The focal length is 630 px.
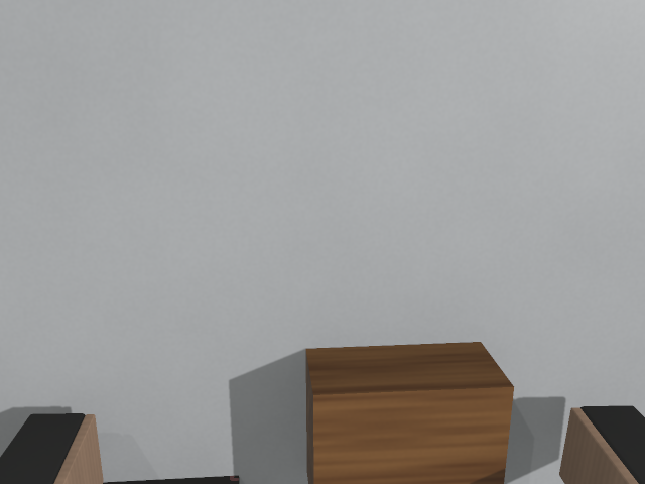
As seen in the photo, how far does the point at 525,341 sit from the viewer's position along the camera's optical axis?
118mm

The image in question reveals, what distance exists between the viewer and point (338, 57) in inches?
3.89

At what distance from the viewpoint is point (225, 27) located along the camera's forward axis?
9.6 cm

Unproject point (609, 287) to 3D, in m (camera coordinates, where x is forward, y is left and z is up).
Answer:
(0.116, -0.051, -0.008)

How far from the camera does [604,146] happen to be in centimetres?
10.8

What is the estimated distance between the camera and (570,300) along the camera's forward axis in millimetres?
116

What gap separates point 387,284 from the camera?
0.11m

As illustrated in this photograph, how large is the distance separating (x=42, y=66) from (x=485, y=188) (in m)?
0.07

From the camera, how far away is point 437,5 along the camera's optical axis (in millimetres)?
98

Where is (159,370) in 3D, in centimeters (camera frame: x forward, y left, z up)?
(11.3, 2.9, -2.3)

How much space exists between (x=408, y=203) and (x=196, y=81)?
0.04m

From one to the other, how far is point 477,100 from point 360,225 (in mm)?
28

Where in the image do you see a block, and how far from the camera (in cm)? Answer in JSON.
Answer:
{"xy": [406, 414], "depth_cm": 10.2}

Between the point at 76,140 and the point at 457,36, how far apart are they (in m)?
0.06

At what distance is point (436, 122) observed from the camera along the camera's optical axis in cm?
10.4
